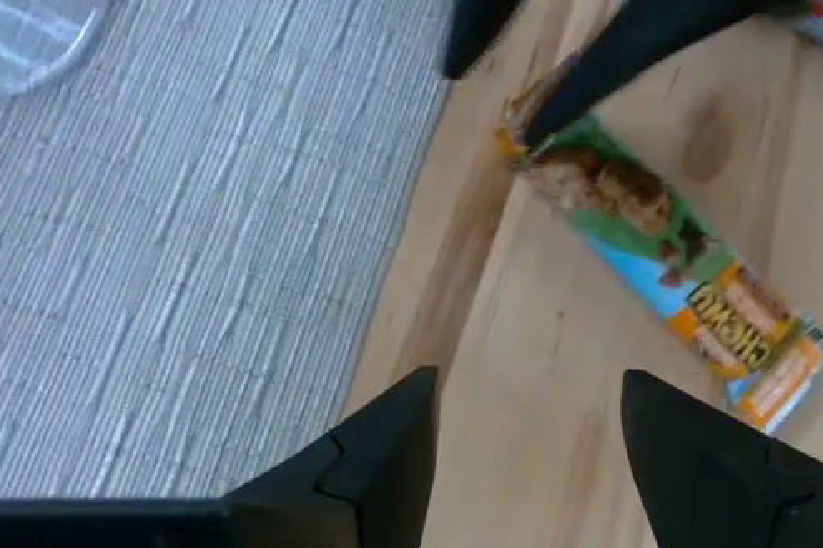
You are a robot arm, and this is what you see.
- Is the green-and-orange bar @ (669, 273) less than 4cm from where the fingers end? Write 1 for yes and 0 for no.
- 0
